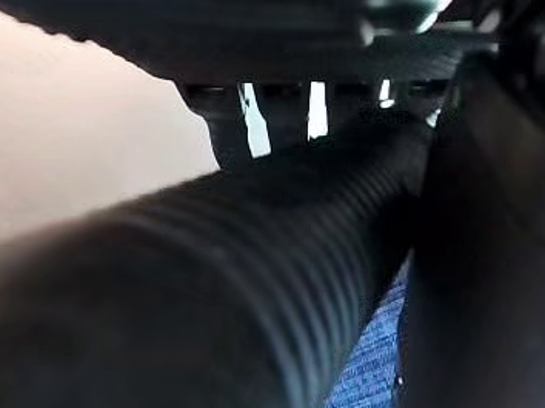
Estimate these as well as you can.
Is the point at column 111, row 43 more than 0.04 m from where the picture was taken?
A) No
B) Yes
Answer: B) Yes
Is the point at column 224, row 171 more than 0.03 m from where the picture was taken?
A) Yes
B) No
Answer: A) Yes
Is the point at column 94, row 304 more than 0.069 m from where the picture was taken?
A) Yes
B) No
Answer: B) No
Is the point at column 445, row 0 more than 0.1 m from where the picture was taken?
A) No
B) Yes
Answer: A) No
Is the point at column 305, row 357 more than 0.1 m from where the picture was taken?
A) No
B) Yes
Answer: A) No
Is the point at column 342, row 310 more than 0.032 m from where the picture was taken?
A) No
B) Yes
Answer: B) Yes
